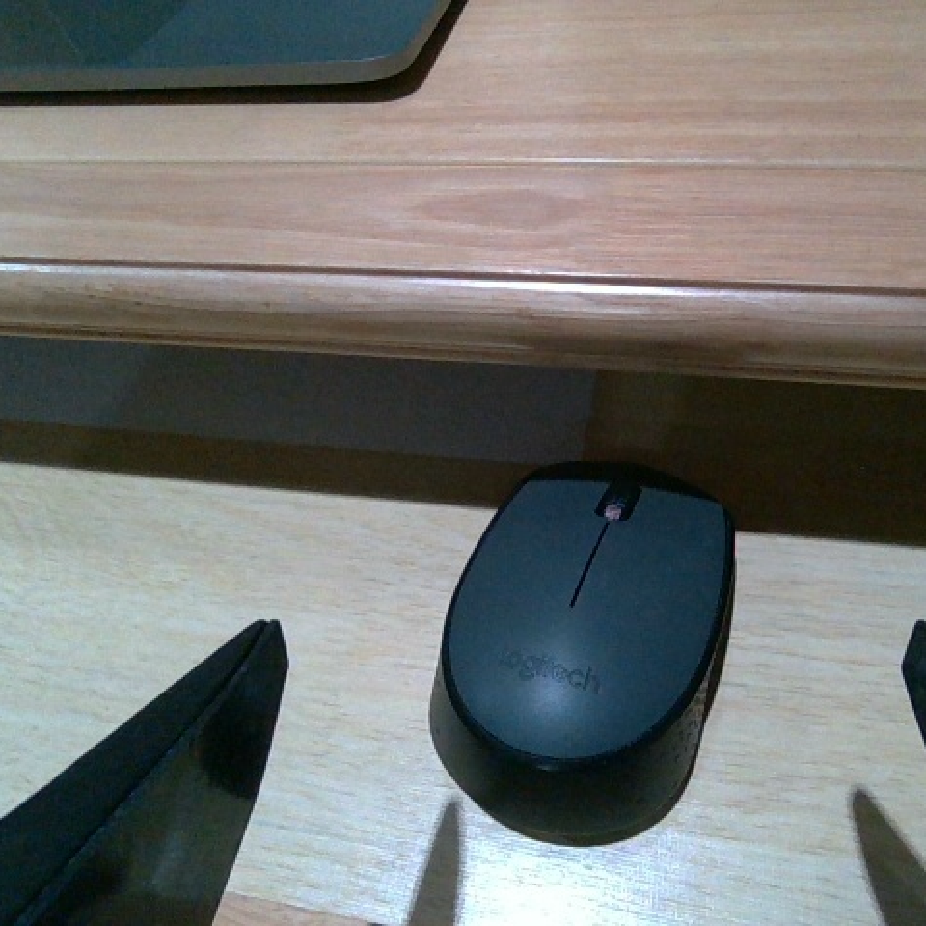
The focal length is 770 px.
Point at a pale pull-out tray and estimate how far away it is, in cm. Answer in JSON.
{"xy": [128, 618], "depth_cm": 21.0}
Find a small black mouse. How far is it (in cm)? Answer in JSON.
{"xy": [591, 649], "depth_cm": 15.8}
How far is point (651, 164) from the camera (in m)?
0.176
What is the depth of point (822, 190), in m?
0.162
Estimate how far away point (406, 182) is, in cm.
18.2
